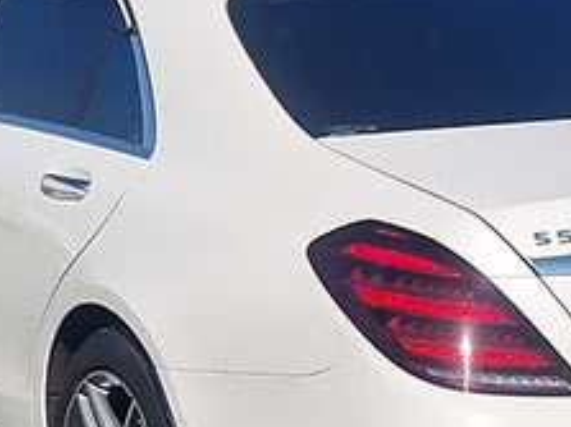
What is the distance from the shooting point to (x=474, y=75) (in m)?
5.01

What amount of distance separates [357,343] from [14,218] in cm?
141

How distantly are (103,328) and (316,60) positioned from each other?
76 centimetres

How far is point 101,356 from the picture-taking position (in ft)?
16.1

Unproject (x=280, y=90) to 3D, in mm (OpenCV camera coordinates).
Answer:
(-11, -267, 4854)

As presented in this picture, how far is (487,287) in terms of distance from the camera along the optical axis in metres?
4.14

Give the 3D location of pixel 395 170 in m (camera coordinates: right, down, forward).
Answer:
(0.22, -0.09, 4.46)

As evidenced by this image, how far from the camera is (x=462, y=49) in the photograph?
16.7 feet

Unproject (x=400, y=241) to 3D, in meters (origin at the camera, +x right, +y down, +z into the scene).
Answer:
(0.22, 0.05, 4.25)

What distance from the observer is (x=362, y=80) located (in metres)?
4.93

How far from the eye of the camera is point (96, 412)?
5006 mm

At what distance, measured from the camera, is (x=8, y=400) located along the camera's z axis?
214 inches

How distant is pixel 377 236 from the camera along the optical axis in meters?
4.28

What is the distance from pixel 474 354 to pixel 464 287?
13 cm

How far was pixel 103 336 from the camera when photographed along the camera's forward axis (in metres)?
4.91
